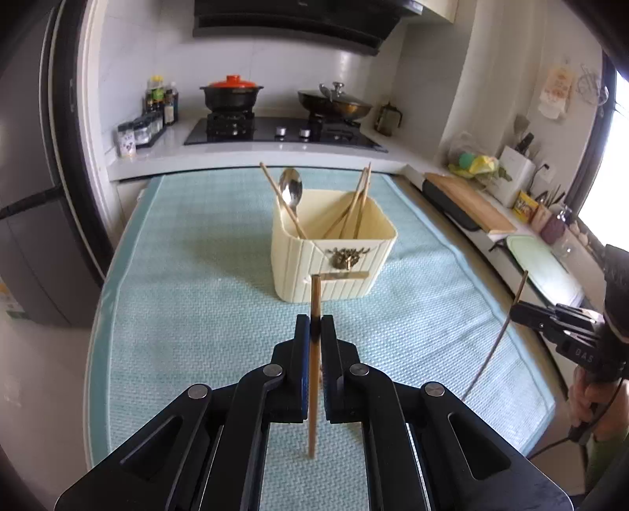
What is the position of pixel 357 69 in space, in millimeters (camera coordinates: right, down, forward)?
(237, -1006, 973)

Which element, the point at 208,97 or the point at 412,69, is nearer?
the point at 208,97

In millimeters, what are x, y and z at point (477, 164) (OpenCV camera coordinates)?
(664, -385, 755)

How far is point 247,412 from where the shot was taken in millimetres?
55

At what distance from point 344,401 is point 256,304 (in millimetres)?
303

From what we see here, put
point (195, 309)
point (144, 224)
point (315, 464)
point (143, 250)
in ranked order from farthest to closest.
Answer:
point (144, 224) → point (143, 250) → point (195, 309) → point (315, 464)

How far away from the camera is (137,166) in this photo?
540mm

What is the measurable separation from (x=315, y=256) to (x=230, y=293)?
0.151m

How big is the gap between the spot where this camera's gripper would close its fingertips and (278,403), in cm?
6.6

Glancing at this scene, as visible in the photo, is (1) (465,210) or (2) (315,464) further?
(1) (465,210)

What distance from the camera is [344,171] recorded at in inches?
29.66

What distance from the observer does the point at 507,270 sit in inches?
18.25

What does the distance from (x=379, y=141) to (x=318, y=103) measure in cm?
35.4

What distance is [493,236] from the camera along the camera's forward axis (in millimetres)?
521

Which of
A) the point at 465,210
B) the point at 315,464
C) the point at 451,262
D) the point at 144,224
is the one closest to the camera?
the point at 315,464

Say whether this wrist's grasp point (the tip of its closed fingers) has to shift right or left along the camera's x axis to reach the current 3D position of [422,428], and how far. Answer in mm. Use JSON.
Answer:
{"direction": "right", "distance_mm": 33}

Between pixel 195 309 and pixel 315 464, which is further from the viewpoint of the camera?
pixel 195 309

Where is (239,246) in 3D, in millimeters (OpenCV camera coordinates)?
(-135, -25, 433)

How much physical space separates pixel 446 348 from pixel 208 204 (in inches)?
22.26

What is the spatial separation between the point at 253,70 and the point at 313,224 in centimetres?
99.8

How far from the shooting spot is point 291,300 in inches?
14.09

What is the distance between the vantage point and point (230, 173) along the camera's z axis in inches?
24.88

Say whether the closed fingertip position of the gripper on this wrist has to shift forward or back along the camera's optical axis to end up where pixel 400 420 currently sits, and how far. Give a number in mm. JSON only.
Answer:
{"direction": "back", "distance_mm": 80}

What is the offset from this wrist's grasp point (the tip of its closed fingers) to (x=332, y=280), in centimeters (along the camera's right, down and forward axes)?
(2.8, -0.6, 21.1)

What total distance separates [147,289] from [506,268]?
2.509 ft

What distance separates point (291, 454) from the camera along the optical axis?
0.678ft

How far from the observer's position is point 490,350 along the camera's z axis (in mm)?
339
